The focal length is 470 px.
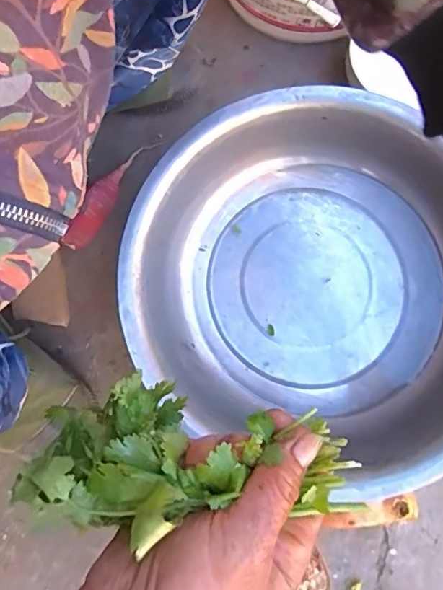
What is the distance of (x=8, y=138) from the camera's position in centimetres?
18.3

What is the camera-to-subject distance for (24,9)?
15.0cm

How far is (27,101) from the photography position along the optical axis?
0.17 metres

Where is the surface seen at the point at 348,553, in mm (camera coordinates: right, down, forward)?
(116, 226, 486)

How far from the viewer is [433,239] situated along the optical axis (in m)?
0.47

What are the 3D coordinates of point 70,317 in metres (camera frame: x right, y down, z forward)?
(-0.161, 0.015, 0.509)

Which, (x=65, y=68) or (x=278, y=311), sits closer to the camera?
(x=65, y=68)

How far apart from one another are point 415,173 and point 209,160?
0.20 meters

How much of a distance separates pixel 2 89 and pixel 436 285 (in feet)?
1.42

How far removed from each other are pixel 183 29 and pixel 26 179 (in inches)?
5.54

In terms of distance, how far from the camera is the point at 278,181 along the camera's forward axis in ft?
1.64

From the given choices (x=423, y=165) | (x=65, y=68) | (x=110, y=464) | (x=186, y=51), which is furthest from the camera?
(x=186, y=51)

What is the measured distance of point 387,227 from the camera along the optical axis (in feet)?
1.60

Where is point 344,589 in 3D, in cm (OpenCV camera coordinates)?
(11.1, 25.4, 48.3)

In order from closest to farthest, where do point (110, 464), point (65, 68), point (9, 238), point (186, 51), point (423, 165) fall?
point (65, 68), point (9, 238), point (110, 464), point (423, 165), point (186, 51)

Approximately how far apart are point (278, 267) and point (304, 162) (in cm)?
11.5

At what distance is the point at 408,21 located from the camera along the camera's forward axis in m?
0.14

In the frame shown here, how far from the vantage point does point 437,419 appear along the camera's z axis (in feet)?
1.33

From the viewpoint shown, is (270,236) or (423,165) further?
(270,236)

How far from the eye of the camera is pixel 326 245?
49.5 cm

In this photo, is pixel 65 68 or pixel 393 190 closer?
pixel 65 68

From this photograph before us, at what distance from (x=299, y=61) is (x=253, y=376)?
0.36 metres

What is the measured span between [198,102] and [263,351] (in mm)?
288
